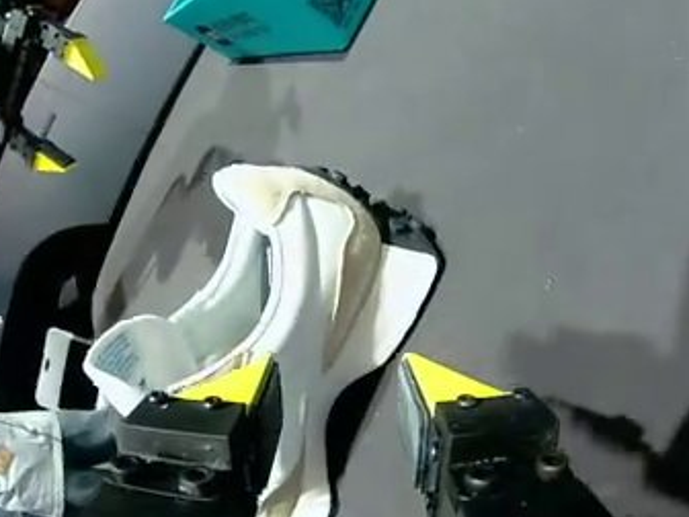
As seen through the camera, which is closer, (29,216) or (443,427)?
(443,427)

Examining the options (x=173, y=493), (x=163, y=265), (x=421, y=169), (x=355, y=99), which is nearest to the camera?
(x=173, y=493)

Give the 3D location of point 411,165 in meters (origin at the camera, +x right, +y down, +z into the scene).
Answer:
(0.045, -0.062, 0.285)

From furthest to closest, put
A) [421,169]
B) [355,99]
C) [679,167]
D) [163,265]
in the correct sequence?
[163,265], [355,99], [421,169], [679,167]

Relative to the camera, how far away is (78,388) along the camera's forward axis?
186.5 centimetres

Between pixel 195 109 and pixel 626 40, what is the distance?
0.71 metres

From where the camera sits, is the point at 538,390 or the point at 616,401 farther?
the point at 538,390

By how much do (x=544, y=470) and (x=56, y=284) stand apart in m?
2.94

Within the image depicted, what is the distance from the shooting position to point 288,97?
455 millimetres

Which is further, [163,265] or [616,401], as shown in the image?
[163,265]

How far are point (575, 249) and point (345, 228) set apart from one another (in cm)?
11.3

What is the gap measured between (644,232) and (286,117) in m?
0.37

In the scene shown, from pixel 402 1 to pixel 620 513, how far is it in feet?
1.35

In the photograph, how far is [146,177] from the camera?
85.4 centimetres

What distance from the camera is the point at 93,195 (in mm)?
2284

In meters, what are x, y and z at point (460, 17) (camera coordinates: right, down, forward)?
(0.090, -0.181, 0.286)

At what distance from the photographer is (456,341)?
22.3 centimetres

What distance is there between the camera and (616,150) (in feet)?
0.59

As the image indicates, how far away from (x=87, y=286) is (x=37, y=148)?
2.56m

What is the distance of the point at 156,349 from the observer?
0.22 meters

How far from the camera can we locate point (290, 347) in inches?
8.08

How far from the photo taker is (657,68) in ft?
0.54

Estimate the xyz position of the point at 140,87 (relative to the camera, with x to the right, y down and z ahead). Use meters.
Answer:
(-1.199, -0.970, 2.197)
